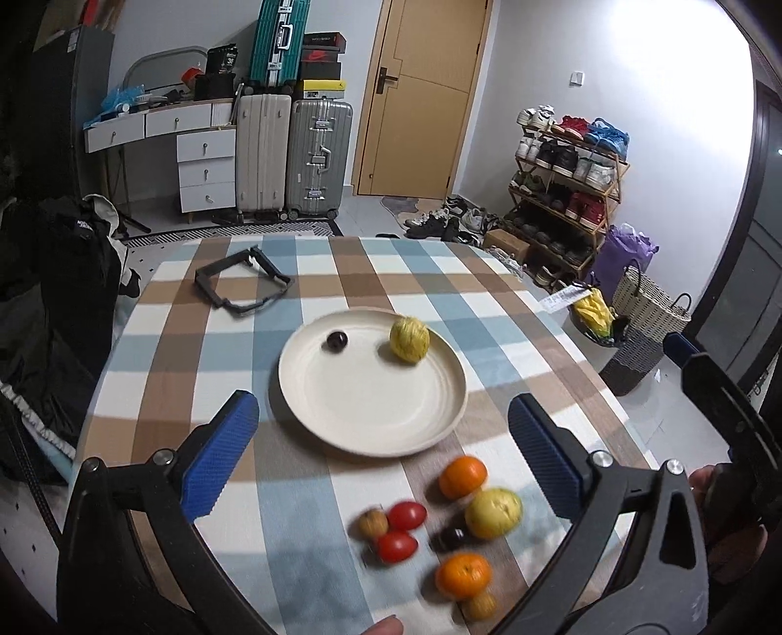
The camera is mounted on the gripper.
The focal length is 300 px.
Is the yellow-green fruit at <409, 338> too broad to fit between fingers with a 26 mm opening? Answer: yes
To get the small dark plum at <336, 341> over to the larger yellow fruit at <492, 513>, would it have to go right or left in the image? Answer: right
To get to the cream plate at <342, 415>, must the larger yellow fruit at <492, 513> move right or left in the picture? Answer: left
If the yellow-green fruit at <409, 338> stays put, does the larger yellow fruit at <492, 513> need a nudge closer to the camera or farther from the camera to meet it? Answer: farther
The larger yellow fruit at <492, 513> is staying where it is; to get the small dark plum at <336, 341> there, must it go farther from the camera or closer to it? Answer: closer
So to get the cream plate at <342, 415> to the larger yellow fruit at <492, 513>, are we moving it closer to the camera or farther from the camera? Answer: closer
in the photo, does the larger yellow fruit at <492, 513> have to go down or up to get to the yellow-green fruit at <409, 338>? Answer: up
In the image, to move the larger yellow fruit at <492, 513> to the cream plate at <342, 415>, is the direction down or up? Answer: up
